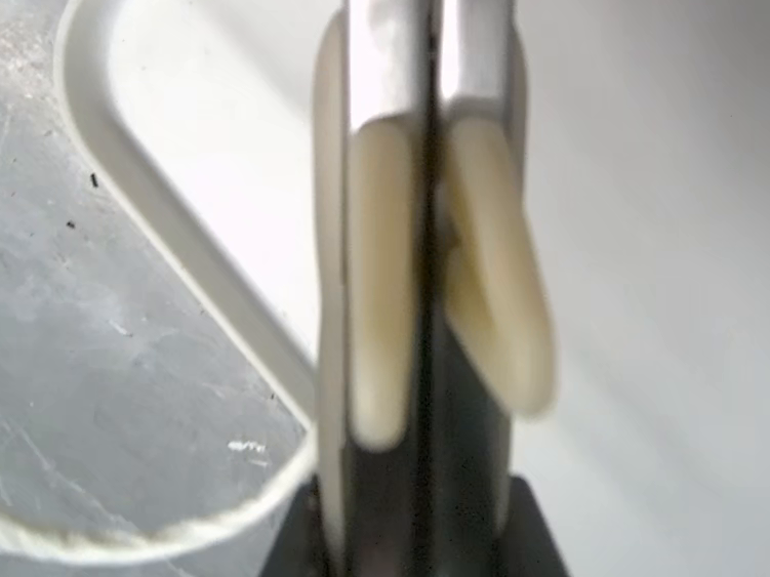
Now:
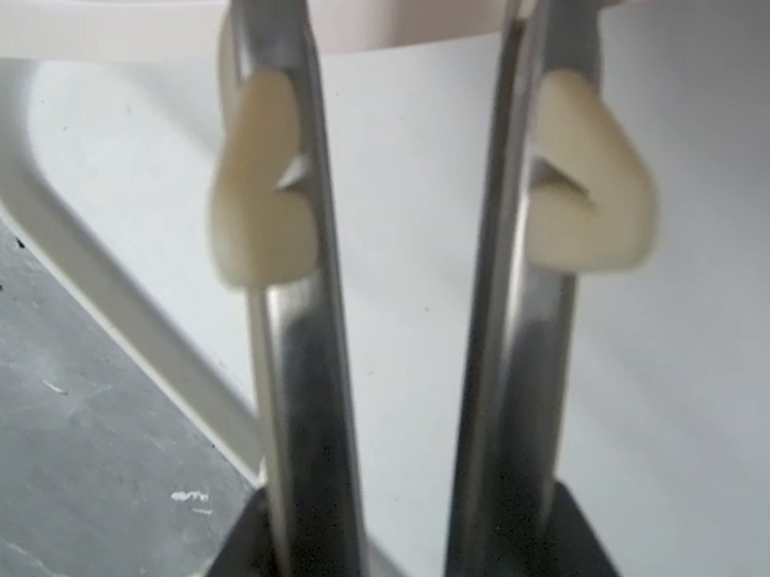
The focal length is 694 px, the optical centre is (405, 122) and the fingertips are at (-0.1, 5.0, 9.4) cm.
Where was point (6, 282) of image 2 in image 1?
[79, 220]
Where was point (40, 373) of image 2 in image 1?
[107, 314]
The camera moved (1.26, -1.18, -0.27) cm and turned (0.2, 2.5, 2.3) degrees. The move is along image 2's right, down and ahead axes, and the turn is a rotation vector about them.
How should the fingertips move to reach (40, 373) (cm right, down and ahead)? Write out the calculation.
Same point in image 1: (107, 314)
Lens distortion: small, but non-square pixels can throw off triangulation
Depth by eye: about 20.8 cm
Right of the camera: about -11.1 cm
Down from the camera: about 7.1 cm
Offset = (right, down, depth) - fingertips = (-11.1, 7.1, 20.8) - (-0.1, 5.0, 9.4) = (-11.0, 2.1, 11.4) cm
Is that point where the fingertips would close? no
